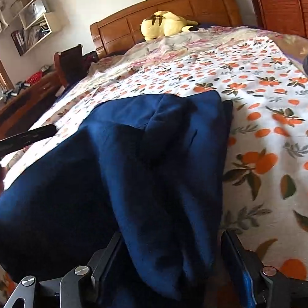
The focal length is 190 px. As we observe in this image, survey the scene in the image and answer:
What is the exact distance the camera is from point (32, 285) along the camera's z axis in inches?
2.34

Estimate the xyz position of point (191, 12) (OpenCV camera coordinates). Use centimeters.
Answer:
(32.6, -142.6, 155.7)

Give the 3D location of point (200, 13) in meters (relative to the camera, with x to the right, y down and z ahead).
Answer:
(0.407, -1.421, 1.545)

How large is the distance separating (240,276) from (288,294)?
0.083ft

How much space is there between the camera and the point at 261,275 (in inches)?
2.42

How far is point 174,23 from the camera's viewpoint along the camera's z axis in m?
1.460

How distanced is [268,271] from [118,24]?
2.246 m

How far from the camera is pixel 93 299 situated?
59mm

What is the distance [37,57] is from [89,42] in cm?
77.9

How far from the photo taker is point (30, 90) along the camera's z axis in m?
1.553

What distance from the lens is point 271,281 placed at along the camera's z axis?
5.5cm

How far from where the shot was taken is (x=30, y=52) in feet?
6.268

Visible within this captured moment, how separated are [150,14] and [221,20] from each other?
0.702 meters

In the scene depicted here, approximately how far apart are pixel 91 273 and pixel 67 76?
171.3cm

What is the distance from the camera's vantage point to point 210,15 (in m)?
1.534

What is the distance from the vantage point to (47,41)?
189.1 cm

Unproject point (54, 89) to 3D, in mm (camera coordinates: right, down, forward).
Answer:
(-1074, -719, 1854)
